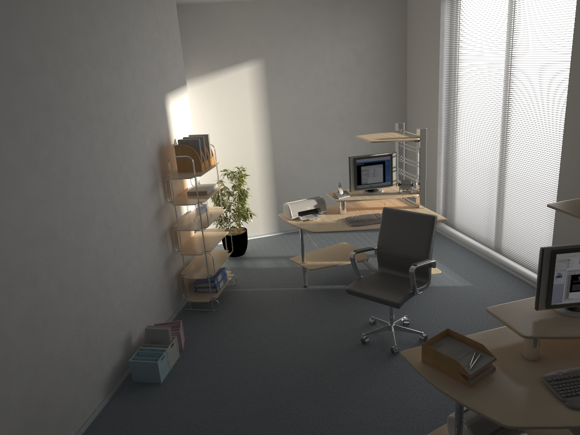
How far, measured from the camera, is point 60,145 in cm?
330

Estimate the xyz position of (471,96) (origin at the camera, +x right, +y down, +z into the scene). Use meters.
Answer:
(2.03, -1.35, 5.61)

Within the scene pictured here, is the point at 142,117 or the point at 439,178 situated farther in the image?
the point at 439,178

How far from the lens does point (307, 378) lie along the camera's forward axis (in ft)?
12.7

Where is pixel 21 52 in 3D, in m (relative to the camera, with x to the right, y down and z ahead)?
(-1.58, -0.97, 2.96)

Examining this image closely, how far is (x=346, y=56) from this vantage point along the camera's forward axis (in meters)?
6.50

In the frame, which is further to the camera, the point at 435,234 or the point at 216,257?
the point at 435,234

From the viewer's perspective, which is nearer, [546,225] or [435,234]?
[546,225]

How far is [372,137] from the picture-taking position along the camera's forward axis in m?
5.22

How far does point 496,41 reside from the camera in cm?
527

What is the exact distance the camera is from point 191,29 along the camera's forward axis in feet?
19.4

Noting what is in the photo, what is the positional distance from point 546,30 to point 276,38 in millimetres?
3053

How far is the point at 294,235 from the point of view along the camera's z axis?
6.84m

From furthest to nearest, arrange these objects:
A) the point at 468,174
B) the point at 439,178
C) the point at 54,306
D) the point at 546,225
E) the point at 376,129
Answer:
the point at 376,129 > the point at 439,178 > the point at 468,174 > the point at 546,225 > the point at 54,306

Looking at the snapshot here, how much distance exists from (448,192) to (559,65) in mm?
2266

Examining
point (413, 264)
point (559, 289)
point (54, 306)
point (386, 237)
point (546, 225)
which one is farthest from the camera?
point (546, 225)

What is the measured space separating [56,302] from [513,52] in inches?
180

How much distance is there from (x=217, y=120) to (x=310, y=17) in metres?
1.73

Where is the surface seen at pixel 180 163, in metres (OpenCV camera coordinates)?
(-1.03, -0.51, 4.74)

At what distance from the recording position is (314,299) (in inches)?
200

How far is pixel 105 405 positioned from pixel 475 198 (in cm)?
443

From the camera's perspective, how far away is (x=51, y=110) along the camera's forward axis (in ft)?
10.6

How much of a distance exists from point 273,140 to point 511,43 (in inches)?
117
